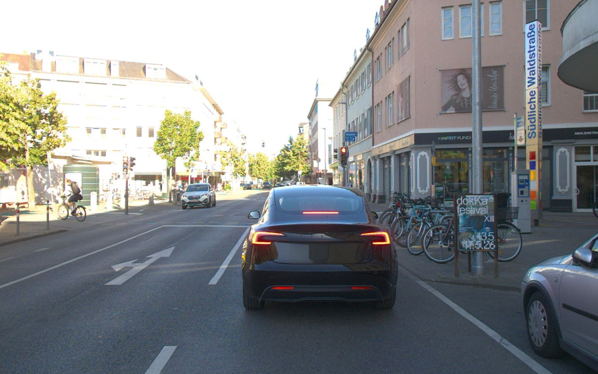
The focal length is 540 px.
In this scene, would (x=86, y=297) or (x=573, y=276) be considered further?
(x=86, y=297)

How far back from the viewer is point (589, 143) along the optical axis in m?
24.9

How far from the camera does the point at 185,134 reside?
44.3m

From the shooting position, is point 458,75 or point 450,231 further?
point 458,75

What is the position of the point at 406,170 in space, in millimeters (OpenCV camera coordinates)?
(6094, -908, 30197)

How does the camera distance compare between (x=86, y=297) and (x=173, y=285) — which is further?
(x=173, y=285)

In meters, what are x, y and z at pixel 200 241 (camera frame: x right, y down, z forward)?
(-2.57, 1.34, 13.99)

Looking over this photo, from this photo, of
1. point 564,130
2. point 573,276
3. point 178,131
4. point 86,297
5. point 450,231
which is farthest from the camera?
point 178,131

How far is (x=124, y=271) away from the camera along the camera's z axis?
933cm

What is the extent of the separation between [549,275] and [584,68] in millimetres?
8046

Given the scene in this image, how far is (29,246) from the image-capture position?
14393mm

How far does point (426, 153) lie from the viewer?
27.2 m

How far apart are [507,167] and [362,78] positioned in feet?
68.1

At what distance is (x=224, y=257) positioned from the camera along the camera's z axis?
1090 centimetres

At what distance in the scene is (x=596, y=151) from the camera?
26.2 meters

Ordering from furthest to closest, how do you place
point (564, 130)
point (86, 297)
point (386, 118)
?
point (386, 118)
point (564, 130)
point (86, 297)

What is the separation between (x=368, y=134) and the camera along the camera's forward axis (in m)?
42.2

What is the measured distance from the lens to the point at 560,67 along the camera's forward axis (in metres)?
10.9

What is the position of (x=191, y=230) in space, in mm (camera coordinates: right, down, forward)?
(-3430, 1329, 17143)

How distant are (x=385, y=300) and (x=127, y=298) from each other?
3.46 m

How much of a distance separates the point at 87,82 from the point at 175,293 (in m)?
78.2

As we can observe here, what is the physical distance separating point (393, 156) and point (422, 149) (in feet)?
18.1

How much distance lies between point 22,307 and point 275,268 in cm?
336
